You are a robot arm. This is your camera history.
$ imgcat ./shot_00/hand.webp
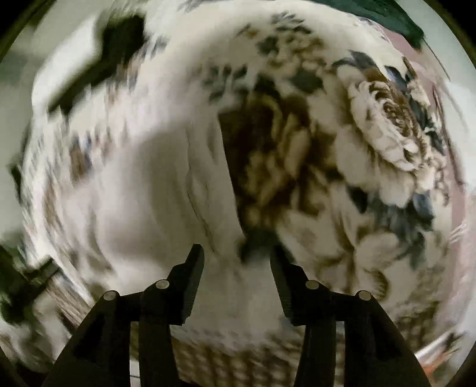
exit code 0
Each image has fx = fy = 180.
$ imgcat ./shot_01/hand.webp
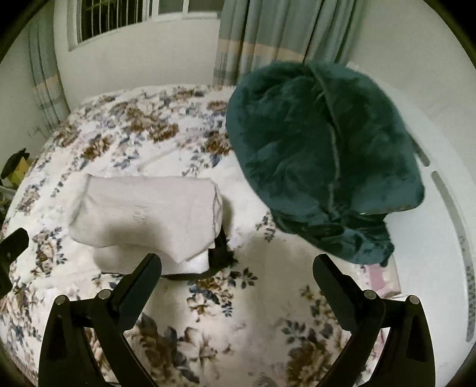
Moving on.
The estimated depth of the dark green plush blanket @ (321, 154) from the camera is 0.490 metres.
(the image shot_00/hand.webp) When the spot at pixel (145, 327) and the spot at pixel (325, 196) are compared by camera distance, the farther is the spot at pixel (325, 196).
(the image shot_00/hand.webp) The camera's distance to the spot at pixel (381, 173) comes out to 0.166 metres.
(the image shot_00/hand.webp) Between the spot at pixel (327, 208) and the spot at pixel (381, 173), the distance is 0.084 metres.
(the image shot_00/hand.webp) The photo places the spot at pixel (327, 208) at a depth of 0.177 metres.
